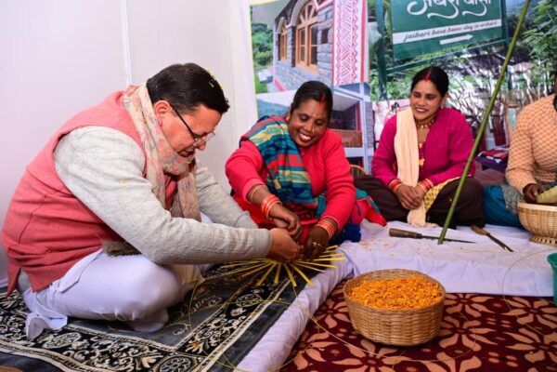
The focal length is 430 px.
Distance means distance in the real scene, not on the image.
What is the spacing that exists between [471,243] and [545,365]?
1295 mm

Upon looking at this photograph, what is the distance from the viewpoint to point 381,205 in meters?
3.49

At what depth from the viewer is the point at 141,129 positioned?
1613 mm

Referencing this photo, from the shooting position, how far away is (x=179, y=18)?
12.8 feet

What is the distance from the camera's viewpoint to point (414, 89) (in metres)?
3.44

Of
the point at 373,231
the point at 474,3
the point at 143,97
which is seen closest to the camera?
the point at 143,97

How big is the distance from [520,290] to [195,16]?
11.7ft

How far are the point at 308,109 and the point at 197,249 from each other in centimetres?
125

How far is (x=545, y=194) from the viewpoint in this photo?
2562 mm

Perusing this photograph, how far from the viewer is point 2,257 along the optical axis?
242 cm

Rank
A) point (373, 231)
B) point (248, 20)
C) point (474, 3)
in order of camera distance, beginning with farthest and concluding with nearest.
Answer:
1. point (248, 20)
2. point (474, 3)
3. point (373, 231)

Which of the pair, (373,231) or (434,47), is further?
(434,47)

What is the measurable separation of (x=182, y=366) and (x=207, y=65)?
3.43 meters

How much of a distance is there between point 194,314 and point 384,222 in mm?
1898

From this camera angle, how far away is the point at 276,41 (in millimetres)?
4605

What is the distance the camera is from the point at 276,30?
459 centimetres

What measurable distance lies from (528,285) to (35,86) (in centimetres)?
294

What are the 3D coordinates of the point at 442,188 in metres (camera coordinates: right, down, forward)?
(1.26, 0.02, 3.29)

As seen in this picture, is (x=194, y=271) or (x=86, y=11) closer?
(x=194, y=271)

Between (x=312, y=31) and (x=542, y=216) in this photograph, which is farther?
(x=312, y=31)

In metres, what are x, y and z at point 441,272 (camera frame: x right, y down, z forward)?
(0.89, 0.48, 2.36)

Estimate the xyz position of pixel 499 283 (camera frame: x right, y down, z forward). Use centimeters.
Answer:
(113, 50, 220)

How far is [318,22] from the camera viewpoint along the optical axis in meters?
4.38
